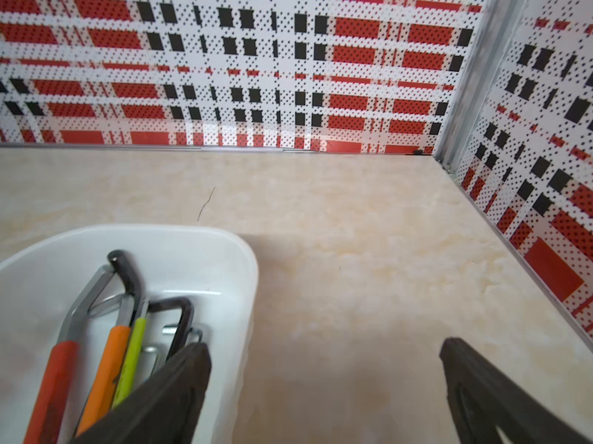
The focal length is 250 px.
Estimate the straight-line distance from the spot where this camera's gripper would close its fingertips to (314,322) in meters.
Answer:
0.126

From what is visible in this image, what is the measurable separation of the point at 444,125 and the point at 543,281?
0.286 m

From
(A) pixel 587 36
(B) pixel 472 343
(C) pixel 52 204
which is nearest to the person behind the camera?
(B) pixel 472 343

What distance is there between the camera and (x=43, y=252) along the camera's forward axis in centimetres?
19.2

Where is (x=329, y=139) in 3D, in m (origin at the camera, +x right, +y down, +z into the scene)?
(0.064, -0.144, 0.462)

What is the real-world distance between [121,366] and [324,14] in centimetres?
43.8

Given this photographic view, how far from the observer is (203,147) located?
1.537ft

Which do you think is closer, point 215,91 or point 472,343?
point 472,343

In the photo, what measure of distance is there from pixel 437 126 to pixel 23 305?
1.837 ft

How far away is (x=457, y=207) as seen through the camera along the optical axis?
33.2 cm

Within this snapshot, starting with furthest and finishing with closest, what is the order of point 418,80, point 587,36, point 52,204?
point 418,80
point 52,204
point 587,36

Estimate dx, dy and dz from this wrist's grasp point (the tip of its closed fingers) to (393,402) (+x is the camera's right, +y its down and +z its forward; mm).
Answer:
(60, 71, 80)

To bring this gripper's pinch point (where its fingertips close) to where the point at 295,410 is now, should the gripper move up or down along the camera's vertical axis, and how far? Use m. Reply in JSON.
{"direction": "down", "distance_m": 0.070}

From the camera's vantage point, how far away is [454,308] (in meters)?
0.229

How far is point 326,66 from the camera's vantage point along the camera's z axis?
39.3cm

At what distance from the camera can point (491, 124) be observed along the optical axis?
14.73 inches

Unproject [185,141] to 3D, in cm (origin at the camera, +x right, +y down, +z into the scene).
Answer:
(-19.7, -13.5, 47.0)

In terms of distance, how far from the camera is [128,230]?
0.685 ft

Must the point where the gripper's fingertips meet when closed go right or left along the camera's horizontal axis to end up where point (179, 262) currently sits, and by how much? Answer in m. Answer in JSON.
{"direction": "left", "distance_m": 0.107}

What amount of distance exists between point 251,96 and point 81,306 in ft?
1.145

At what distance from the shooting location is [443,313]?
22.5 cm

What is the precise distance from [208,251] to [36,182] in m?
0.334

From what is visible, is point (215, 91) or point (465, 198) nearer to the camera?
point (465, 198)

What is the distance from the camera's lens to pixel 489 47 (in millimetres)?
340

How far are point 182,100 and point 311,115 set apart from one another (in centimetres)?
21.6

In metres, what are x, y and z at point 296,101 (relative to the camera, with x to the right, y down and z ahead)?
(0.003, -0.193, 0.427)

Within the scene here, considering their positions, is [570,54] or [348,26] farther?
[348,26]
